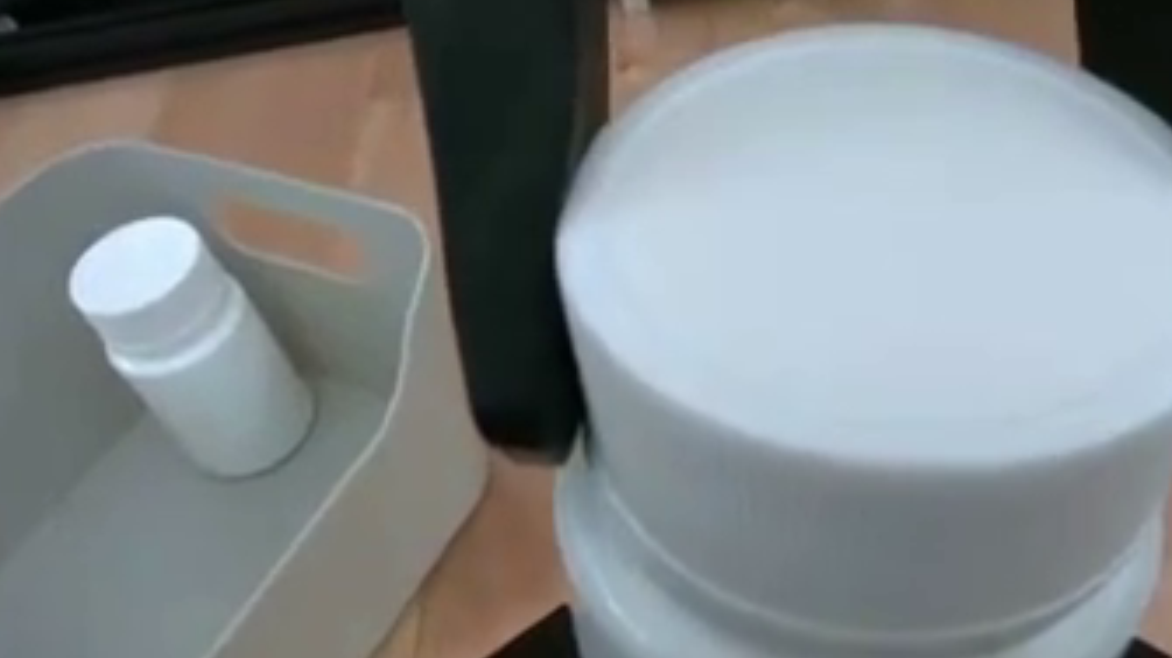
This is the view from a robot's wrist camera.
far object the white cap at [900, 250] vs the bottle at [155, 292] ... the bottle
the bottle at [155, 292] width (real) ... 3.7 cm
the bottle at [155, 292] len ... 7.7 cm
